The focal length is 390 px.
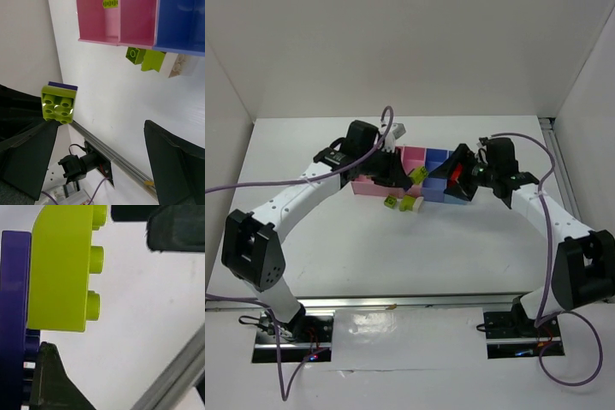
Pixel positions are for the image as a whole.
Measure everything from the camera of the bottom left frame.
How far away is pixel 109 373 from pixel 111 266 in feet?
0.377

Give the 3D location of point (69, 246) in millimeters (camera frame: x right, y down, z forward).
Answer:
(-10, -19, 123)

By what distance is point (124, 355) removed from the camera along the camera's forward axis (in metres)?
0.438

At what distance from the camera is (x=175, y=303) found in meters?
0.485

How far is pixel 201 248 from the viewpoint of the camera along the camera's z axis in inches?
5.61

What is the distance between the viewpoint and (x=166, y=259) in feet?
1.534

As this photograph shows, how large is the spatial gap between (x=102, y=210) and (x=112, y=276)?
0.291m

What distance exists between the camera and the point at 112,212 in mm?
222

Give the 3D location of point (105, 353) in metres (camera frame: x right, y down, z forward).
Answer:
(0.002, 0.049, 0.421)

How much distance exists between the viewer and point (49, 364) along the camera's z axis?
0.115m

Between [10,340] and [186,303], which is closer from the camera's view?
[10,340]

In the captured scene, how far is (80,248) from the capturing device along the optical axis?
0.124m

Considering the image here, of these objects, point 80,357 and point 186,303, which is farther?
point 186,303

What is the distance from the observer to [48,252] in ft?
0.404

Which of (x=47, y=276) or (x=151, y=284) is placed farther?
(x=151, y=284)

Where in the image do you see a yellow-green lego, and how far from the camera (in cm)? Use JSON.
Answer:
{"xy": [62, 263], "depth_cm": 12.4}

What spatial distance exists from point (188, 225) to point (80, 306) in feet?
0.155

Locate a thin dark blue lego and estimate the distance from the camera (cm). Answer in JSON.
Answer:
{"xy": [13, 281], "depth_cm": 12.1}
